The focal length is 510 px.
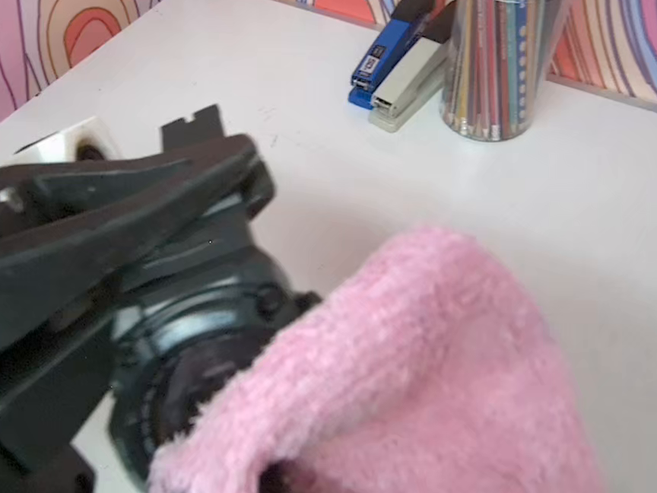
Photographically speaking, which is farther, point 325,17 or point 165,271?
point 325,17

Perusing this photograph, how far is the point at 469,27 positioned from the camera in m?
0.436

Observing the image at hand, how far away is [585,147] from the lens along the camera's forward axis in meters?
0.499

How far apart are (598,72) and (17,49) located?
675mm

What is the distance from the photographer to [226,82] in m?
0.574

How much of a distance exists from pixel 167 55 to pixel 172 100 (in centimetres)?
8.8

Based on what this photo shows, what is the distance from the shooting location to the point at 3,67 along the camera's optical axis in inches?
22.69

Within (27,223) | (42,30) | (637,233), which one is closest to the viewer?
(27,223)

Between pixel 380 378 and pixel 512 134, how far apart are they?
460 millimetres

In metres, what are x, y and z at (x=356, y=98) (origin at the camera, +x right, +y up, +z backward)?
(0.025, 0.147, -0.535)

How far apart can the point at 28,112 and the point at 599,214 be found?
0.596m

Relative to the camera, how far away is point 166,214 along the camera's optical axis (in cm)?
11.5

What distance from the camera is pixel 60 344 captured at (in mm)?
110

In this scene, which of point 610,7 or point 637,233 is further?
point 610,7

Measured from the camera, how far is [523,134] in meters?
0.512

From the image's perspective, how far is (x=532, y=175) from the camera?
0.482 m

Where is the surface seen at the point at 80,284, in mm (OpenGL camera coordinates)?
(-55, -8, -107)

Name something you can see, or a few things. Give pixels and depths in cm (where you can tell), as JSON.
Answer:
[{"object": "fluffy pink cloth", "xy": [404, 411]}, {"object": "black watch", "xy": [185, 371], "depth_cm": 10.4}]
